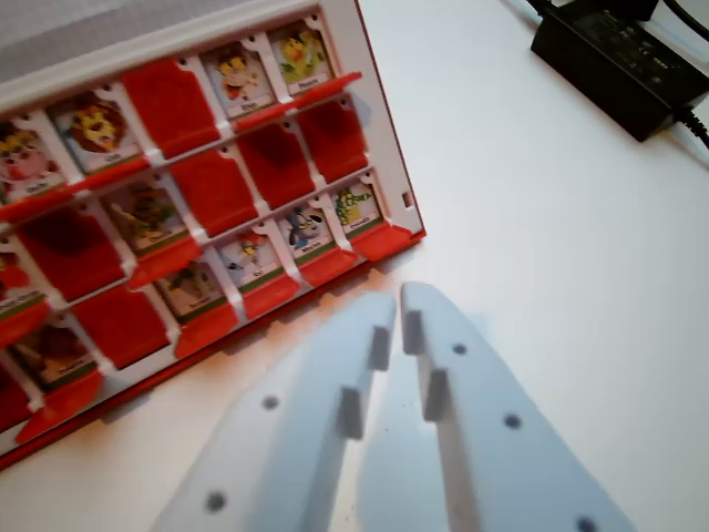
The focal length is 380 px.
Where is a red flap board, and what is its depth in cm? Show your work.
Position in the image: (211, 180)
Opposite edges: (198, 155), (231, 226)
Apparent size = √((231 - 198)² + (226 - 155)²) = 78 px
Physical size ≈ 3.5 cm
Depth = focal length × physical size / apparent size = 380 × 3.5 / 78 = 17.1 cm
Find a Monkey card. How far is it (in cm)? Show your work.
Position in the image: (90, 122)
Opposite edges: (66, 146), (122, 116)
Apparent size = √((122 - 66)² + (146 - 116)²) = 64 px
Physical size ≈ 2.5 cm
Depth = focal length × physical size / apparent size = 380 × 2.5 / 64 = 14.8 cm
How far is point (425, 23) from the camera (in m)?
0.32
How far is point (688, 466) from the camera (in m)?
0.18
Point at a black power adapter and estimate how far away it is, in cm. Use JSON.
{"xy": [648, 89], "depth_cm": 25.0}
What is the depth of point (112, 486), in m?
0.18
